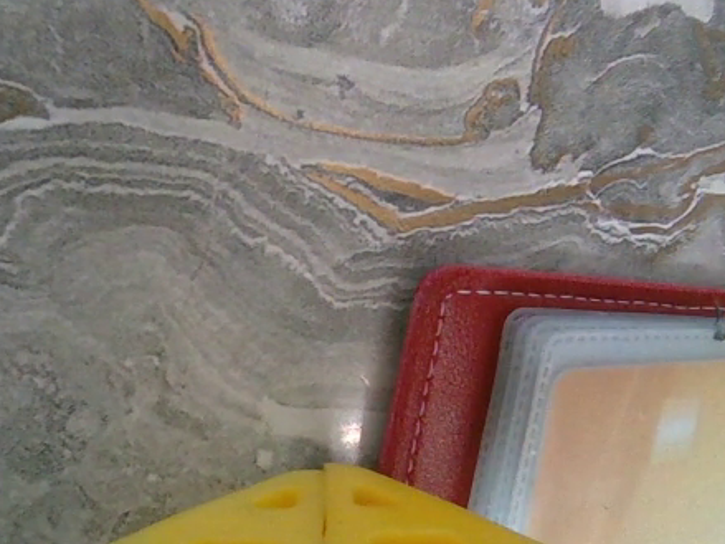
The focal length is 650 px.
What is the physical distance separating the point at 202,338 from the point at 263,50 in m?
0.036

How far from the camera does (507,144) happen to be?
0.091 m

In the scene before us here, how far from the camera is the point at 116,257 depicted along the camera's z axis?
73 mm

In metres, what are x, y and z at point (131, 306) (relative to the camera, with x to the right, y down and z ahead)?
(-0.028, 0.004, 0.075)

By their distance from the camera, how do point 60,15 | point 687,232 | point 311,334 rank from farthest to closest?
point 687,232, point 311,334, point 60,15

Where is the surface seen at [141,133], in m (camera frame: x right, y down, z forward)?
(-0.025, -0.016, 0.071)

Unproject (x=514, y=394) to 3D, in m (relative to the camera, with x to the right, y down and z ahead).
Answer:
(0.021, 0.017, 0.094)

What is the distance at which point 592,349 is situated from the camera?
0.307 ft

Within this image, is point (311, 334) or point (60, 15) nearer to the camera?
point (60, 15)

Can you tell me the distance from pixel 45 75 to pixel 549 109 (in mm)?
66

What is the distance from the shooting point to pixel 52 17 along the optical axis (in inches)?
2.55

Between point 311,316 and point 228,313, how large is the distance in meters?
0.011

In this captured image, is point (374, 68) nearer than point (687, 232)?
Yes

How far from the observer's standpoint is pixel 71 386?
0.075m

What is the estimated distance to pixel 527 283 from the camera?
9.7 cm

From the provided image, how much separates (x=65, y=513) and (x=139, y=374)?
0.065ft

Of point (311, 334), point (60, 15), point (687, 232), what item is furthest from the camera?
point (687, 232)

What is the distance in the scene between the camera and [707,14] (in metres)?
0.100

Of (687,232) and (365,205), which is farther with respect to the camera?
(687,232)

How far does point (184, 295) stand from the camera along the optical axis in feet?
0.255

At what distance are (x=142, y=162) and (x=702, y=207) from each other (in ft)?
0.293

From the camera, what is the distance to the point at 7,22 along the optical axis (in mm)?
63

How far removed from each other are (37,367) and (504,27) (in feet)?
0.239
